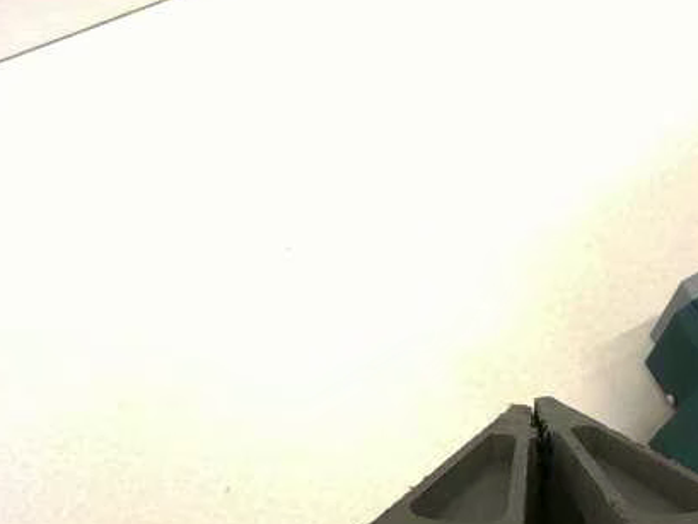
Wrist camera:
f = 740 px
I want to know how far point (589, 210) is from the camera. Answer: 44.3 centimeters
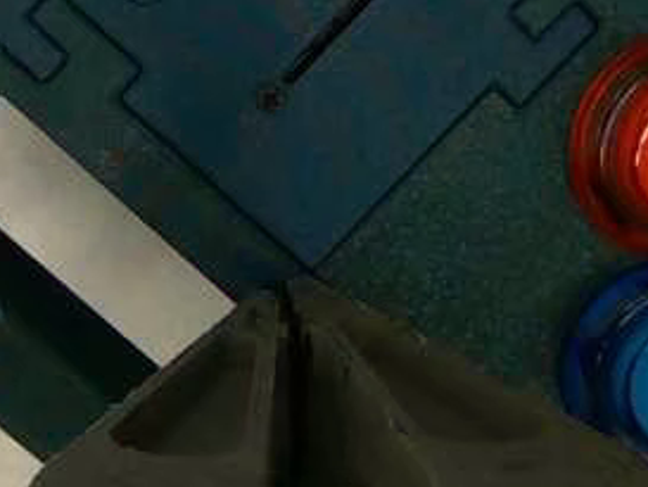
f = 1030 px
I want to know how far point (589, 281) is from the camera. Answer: 16.1 centimeters
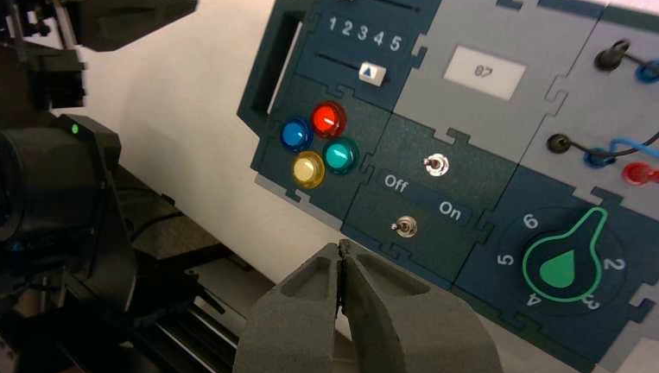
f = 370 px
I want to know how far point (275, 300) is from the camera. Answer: 8.5 centimeters
